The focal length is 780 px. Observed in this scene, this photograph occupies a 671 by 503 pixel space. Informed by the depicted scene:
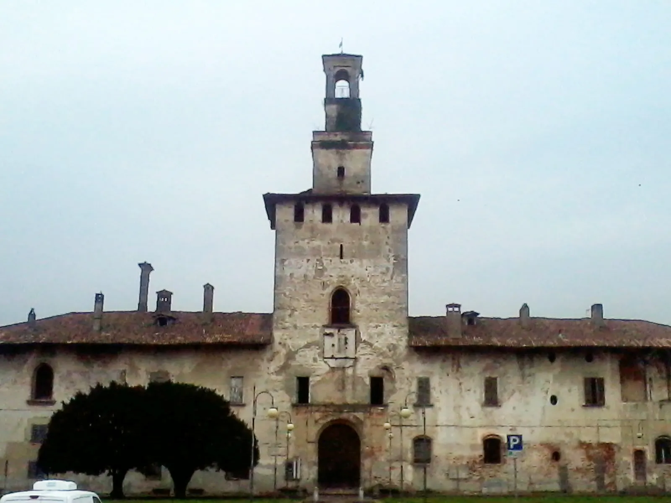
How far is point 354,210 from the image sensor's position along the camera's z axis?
39.9m

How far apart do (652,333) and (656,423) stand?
469cm

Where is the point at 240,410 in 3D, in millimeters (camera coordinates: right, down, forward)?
(-4522, 7611, 37219)

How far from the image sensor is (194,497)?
34500 millimetres

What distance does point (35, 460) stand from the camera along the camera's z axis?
36.9 metres

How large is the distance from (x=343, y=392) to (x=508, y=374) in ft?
26.6

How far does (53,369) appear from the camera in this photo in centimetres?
3825

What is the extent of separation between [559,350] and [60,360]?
24.5 meters

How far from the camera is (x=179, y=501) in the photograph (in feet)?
98.3

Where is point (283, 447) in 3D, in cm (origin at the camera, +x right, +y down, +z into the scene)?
(-244, 922, 3669)

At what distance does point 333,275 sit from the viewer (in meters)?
38.8

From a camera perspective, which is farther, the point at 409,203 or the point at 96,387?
the point at 409,203

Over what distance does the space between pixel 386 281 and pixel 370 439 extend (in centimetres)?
770

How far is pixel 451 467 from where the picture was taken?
36.6 meters

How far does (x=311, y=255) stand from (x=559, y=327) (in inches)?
520

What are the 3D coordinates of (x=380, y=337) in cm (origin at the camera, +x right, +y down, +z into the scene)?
(218, 421, 3803)

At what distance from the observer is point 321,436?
3703 cm

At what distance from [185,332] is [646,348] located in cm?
2256

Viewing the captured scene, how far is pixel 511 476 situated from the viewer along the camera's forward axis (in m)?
36.5

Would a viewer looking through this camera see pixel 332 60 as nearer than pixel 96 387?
No
